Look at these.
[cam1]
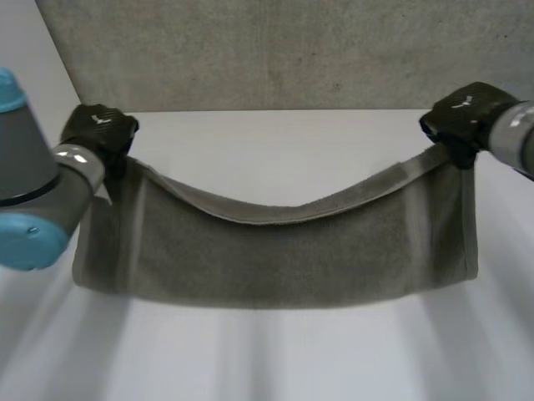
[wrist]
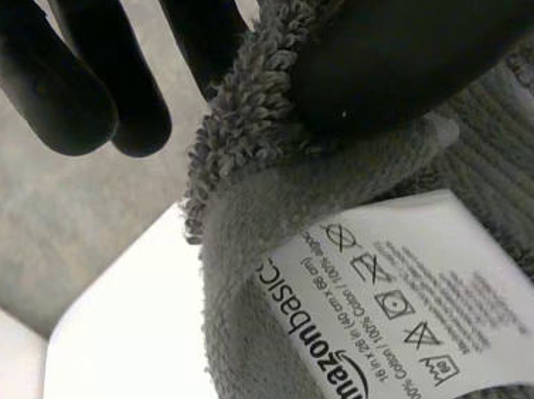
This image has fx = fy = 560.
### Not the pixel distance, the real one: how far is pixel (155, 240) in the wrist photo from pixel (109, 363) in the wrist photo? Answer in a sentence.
Between pixel (155, 240) in the wrist photo and pixel (109, 363) in the wrist photo, the distance is 155 millimeters.

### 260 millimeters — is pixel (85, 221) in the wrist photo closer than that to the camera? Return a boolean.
False

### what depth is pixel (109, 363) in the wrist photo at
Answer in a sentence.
From the lens, pixel (109, 363) in the wrist photo is about 513 millimeters away.

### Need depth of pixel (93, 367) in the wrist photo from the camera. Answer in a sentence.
The picture puts pixel (93, 367) in the wrist photo at a depth of 530 millimeters.

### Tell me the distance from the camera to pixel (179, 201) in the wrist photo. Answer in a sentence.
From where the picture was taken, pixel (179, 201) in the wrist photo is about 655 millimeters away.

